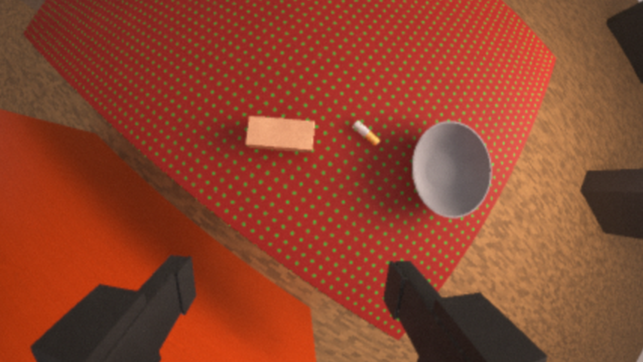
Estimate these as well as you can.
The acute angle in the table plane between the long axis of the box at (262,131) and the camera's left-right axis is 5°.
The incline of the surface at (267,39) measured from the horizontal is 0°.
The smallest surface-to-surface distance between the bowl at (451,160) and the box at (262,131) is 15.6 cm.
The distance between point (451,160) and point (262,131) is 33.3 cm.
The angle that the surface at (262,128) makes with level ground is 0°.
